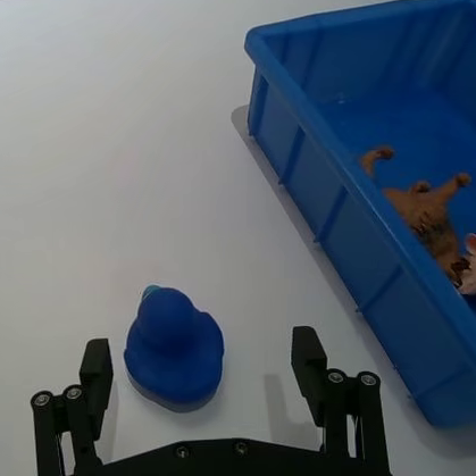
How far from the small brown plastic lion doll seen at (420, 203) is the small rounded blue toy seen at (175, 348)? No need to be exact. Don't use digits.
Answer:
Fifteen centimetres
will need to grip the small rounded blue toy seen at (175, 348), how wide is it
No need to be exact. Don't use digits.
Answer:
Five centimetres
Which is closer: the small rounded blue toy seen at (175, 348), the small brown plastic lion doll seen at (420, 203)?
Answer:
The small rounded blue toy
